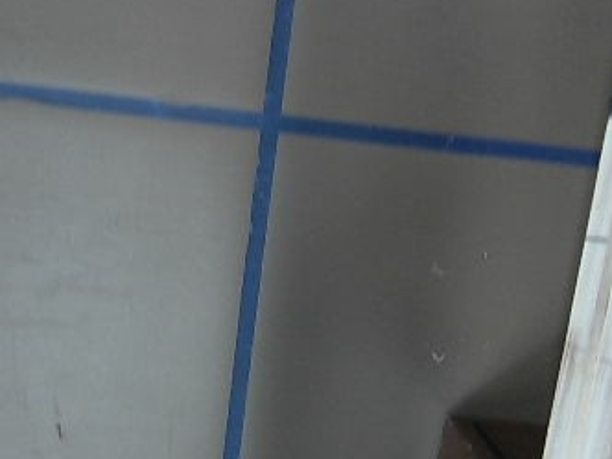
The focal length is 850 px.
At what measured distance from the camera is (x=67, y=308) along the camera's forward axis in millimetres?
477

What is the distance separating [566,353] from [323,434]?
0.506ft

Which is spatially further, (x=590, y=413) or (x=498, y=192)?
(x=498, y=192)

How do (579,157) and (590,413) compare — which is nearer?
(590,413)

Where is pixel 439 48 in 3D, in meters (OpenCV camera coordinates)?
(0.072, -0.097, 0.475)

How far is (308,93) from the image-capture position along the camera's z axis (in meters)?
0.47

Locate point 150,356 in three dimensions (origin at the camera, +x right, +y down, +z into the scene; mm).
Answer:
(-89, 73, 482)

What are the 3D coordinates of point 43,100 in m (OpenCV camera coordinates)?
(-0.142, -0.069, 0.464)

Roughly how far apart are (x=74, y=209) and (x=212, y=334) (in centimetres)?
10.4

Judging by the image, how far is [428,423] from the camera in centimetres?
49.5

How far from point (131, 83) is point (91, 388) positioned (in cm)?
17.3

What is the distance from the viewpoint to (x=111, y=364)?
48.1cm

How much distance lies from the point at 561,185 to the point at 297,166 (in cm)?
14.7

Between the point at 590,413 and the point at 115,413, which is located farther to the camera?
the point at 115,413

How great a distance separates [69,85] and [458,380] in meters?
0.27

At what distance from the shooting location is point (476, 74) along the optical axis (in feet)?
1.56

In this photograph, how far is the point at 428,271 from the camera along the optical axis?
486 millimetres

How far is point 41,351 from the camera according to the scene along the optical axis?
1.570 ft

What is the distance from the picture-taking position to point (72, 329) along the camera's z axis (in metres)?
0.48

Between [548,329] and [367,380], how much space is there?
0.11 metres

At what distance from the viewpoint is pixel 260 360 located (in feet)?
1.59
